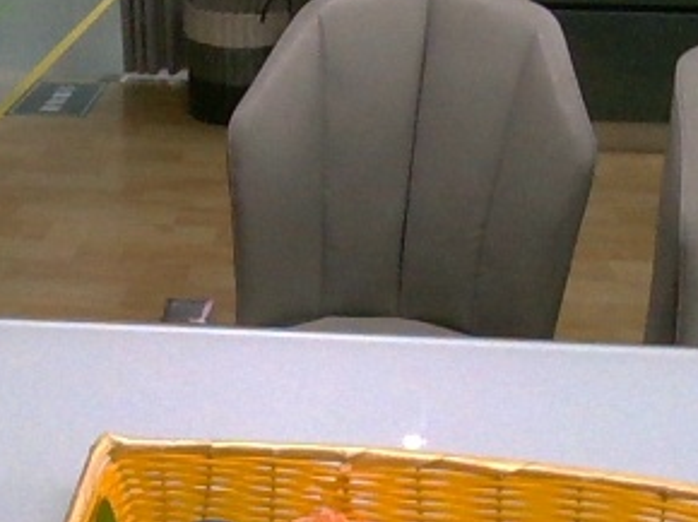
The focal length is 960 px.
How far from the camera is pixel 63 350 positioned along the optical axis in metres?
0.779

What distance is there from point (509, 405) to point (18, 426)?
0.368m

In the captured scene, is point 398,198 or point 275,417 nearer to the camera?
point 275,417

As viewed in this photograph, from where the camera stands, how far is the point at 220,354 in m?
0.784

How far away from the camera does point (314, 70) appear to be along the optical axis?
105.1cm

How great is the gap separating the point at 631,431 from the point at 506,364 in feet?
0.418

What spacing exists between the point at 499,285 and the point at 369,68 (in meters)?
0.274

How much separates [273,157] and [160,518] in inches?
22.39

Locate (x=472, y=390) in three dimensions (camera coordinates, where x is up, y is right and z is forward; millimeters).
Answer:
(-102, 96, 754)

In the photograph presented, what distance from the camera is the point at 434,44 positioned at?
1.061 m

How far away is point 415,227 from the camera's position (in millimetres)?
1095

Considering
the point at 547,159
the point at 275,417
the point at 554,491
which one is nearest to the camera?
the point at 554,491

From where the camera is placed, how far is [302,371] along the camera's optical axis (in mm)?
768

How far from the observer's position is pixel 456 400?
0.736 meters

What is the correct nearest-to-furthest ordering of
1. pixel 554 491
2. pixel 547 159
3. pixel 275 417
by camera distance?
pixel 554 491 < pixel 275 417 < pixel 547 159

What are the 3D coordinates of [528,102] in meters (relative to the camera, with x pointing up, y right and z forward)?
(0.163, 0.185, 1.041)

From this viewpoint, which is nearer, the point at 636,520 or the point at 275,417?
the point at 636,520

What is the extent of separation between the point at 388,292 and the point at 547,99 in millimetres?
274

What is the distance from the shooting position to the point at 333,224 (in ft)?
3.594

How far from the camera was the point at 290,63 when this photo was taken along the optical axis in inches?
40.64

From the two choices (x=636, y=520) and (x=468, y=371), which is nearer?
(x=636, y=520)

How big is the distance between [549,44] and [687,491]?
2.024 feet

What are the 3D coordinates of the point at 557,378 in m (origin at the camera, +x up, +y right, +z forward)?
(-0.096, 0.167, 0.781)
